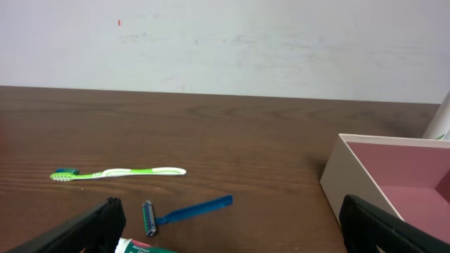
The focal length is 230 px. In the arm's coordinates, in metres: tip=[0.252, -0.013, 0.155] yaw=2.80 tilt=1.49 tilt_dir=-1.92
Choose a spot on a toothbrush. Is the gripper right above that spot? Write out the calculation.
Toothbrush: pixel (67, 175)
Going straight down, the gripper lands: below the image
Offset right in the image ≈ -0.215 m
Offset up in the image ≈ 0.180 m
Image right, in the arm's axes = (cos(yaw), sin(yaw)) = (cos(2.80), sin(2.80)) = (-0.942, 0.335)
Image up, in the arm's axes = (-sin(yaw), cos(yaw)) = (-0.335, -0.942)
Move = offset right · image right + offset up · image up = -0.215 · (-0.942, 0.335) + 0.180 · (-0.335, -0.942) = (0.142, -0.242) m
Goal = tip + move = (0.252, -0.013) + (0.142, -0.242) = (0.394, -0.255) m
Length of the move = √(0.142² + (-0.242)²) = 0.281 m
Lined up (within 0.02 m)? 0.281 ≥ 0.02, so no
